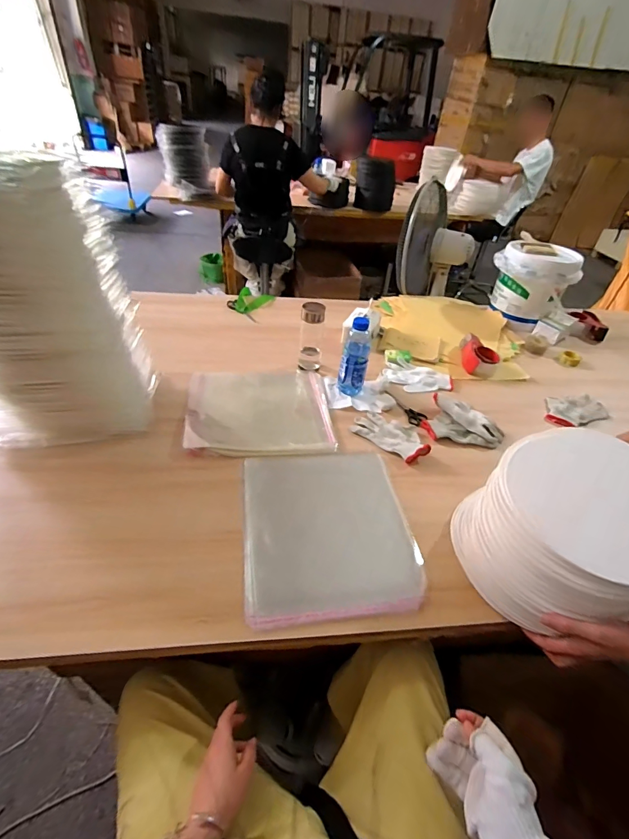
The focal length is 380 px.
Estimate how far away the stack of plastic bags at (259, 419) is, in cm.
95.7
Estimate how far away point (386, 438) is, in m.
0.882
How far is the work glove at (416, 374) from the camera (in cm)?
109.3
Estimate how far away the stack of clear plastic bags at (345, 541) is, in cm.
71.3
